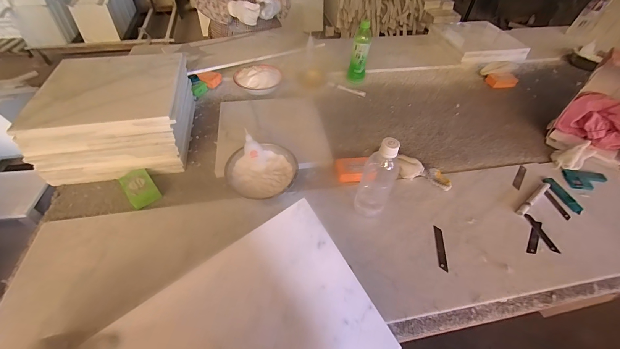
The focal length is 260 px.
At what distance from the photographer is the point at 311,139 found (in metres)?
0.763

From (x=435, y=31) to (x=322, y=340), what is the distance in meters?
1.334

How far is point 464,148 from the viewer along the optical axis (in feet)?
2.494

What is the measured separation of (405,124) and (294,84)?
40.2 centimetres

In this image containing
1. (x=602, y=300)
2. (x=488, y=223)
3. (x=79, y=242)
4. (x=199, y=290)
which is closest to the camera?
(x=199, y=290)

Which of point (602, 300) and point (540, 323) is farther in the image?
point (540, 323)

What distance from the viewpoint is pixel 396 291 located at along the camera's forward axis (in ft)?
1.592

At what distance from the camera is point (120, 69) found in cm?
65.6

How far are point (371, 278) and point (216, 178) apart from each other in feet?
1.393

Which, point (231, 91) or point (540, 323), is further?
point (540, 323)

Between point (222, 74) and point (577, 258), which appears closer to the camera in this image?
point (577, 258)

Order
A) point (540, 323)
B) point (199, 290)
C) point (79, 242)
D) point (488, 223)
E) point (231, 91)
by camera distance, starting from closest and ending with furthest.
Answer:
1. point (199, 290)
2. point (79, 242)
3. point (488, 223)
4. point (231, 91)
5. point (540, 323)

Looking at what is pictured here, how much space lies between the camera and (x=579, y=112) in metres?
0.733

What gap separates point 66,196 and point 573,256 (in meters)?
1.110

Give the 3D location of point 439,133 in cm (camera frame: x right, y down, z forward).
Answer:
(39.7, -12.6, 79.9)

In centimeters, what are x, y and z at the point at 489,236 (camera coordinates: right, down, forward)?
(38.6, 13.4, 56.3)

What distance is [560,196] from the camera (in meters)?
0.637

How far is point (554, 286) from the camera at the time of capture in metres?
0.505

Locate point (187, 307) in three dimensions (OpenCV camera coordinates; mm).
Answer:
(-187, 202, 398)

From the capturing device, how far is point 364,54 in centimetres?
88.3

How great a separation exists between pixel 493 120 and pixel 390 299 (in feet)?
2.339

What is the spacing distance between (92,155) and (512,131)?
114.4cm

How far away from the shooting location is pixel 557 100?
929mm
